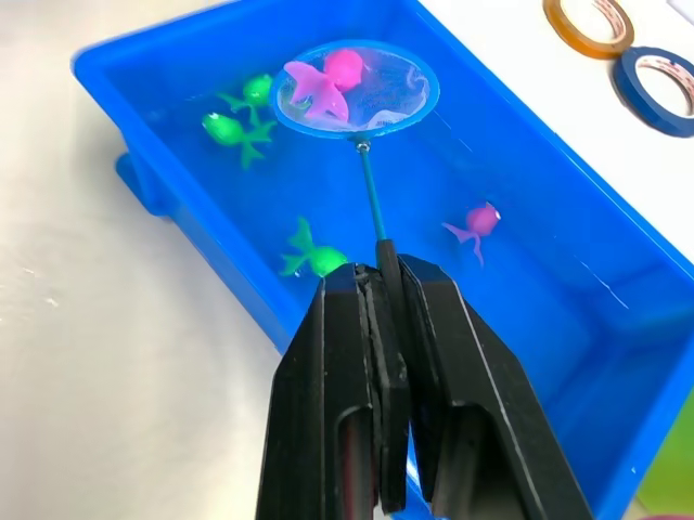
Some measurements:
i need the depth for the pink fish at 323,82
About 19.0cm from the camera.
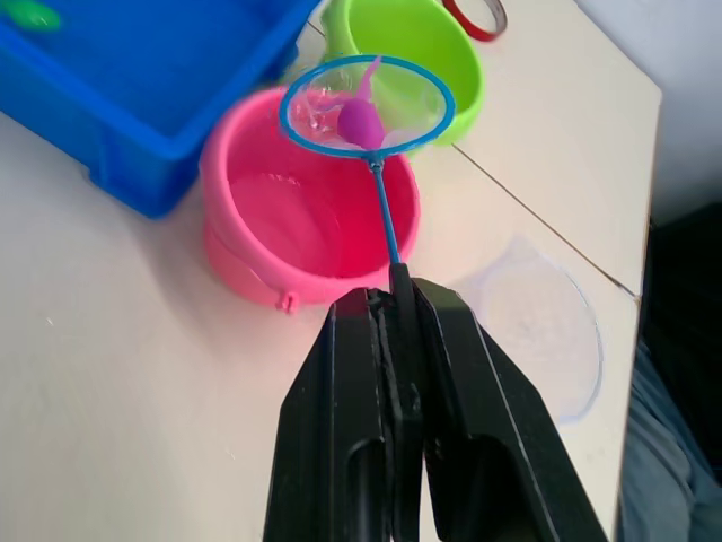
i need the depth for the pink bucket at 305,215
About 29.2cm from the camera.
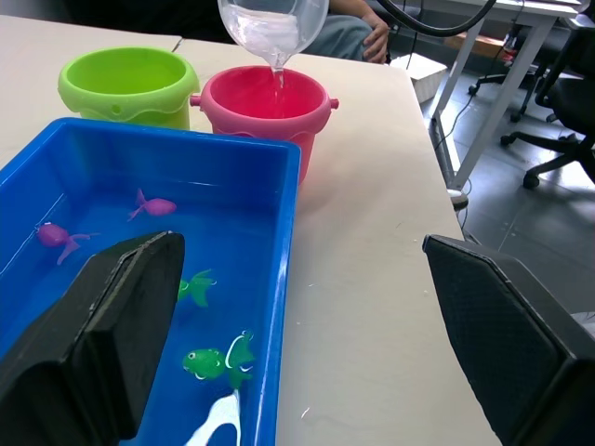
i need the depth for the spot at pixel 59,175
About 27.5cm from the camera.
